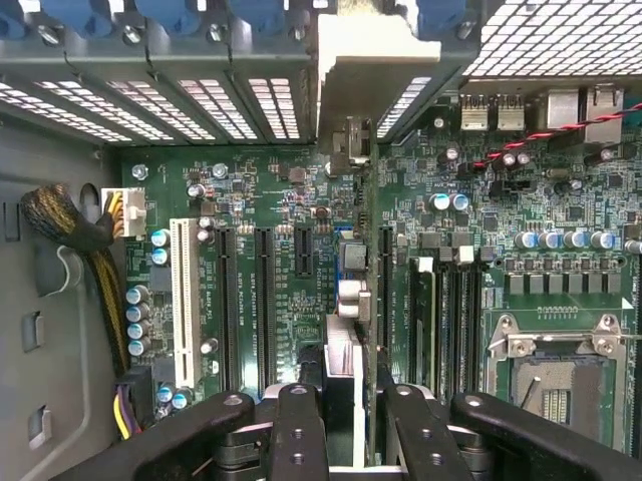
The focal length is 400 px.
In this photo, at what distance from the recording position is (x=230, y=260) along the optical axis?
204mm

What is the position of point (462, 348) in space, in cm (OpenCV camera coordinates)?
(7.6, 5.5, 21.0)

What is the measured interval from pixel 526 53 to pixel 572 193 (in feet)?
0.31

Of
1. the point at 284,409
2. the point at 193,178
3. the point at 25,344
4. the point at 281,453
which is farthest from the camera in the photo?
the point at 193,178

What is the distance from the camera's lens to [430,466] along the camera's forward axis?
7.3cm

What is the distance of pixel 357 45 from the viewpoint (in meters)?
0.09

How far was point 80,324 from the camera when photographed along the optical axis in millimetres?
181

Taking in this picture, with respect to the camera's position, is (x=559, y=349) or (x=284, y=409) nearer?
(x=284, y=409)

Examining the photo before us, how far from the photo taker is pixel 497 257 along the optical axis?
0.21m

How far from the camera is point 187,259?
0.20 metres

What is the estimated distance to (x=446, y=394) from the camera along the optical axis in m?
0.21

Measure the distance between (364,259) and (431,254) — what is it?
0.09 metres

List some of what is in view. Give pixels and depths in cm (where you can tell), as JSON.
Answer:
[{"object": "card", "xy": [345, 301]}, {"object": "motherboard", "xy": [281, 261], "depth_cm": 20.7}]

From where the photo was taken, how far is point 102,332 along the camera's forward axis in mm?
198

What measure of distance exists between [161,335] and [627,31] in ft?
0.77

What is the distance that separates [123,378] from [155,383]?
1.8 cm

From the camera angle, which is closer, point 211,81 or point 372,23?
point 372,23

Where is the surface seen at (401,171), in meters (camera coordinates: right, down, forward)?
(0.043, -0.038, 0.206)
